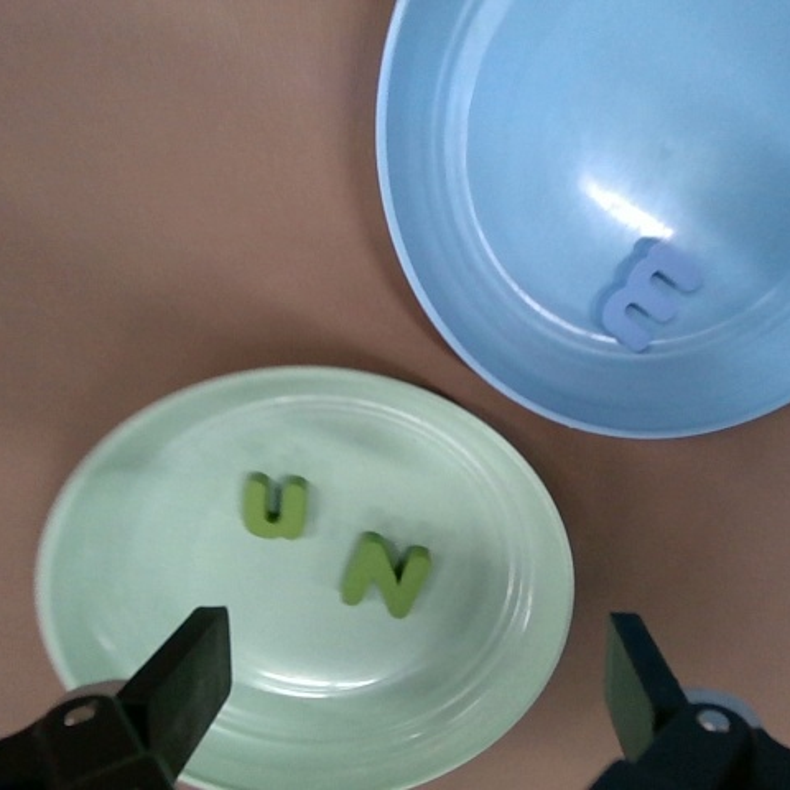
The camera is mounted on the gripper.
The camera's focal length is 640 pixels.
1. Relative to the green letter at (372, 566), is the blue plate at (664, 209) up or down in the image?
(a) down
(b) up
b
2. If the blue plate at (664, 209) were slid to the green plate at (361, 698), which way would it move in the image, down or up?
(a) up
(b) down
b
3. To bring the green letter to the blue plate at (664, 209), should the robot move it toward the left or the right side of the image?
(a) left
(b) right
b
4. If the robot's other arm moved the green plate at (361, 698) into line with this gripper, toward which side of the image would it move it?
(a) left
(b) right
b
